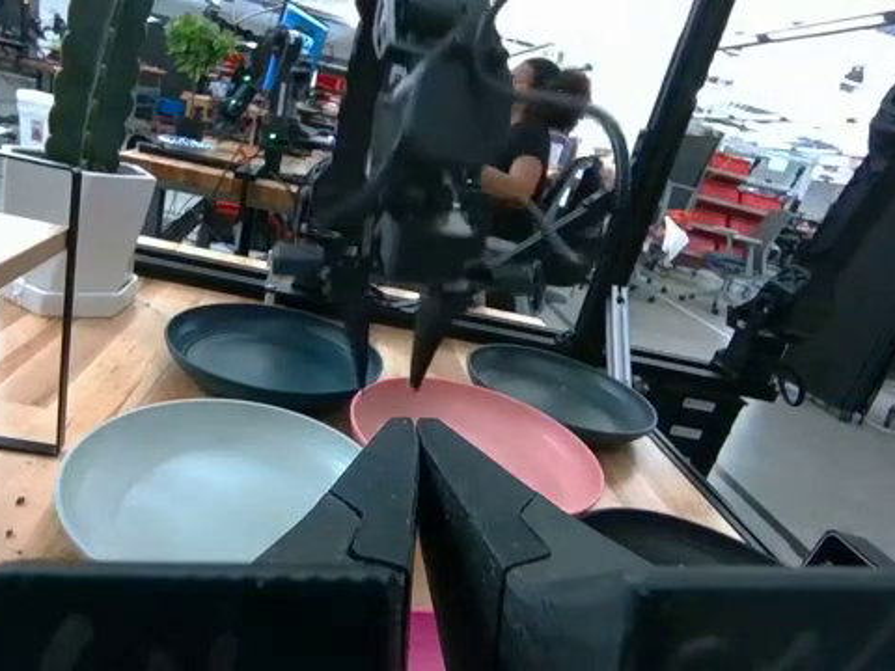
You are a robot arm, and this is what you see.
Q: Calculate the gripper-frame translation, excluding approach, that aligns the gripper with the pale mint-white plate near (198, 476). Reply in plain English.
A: Translate 0.124 metres left and 0.169 metres down.
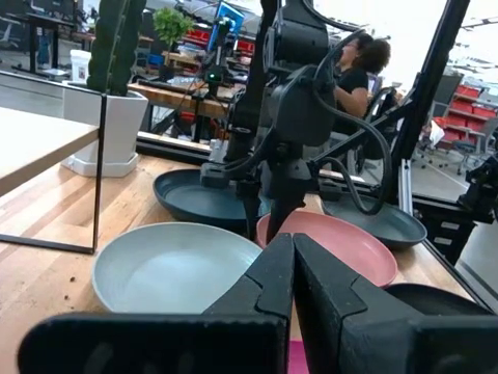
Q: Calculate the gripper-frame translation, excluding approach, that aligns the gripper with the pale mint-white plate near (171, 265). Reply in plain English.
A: Translate 0.124 metres left and 0.170 metres down.
